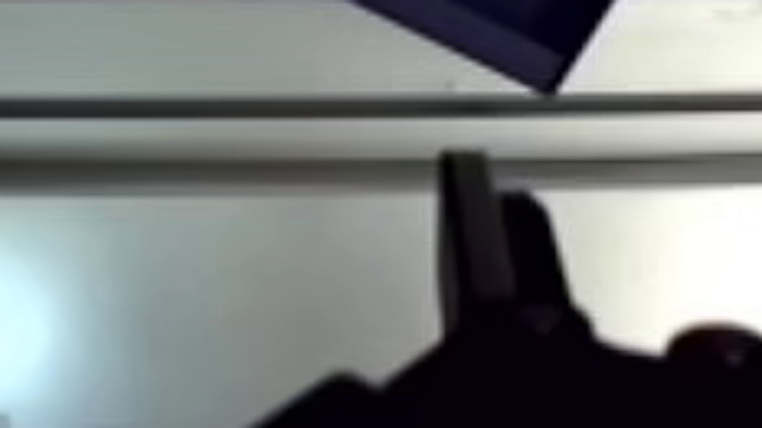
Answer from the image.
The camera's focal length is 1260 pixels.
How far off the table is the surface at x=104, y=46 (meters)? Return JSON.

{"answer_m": 0.00}

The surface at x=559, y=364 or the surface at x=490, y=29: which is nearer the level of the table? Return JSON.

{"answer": "surface at x=490, y=29"}

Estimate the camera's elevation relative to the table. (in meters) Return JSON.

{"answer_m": 0.43}

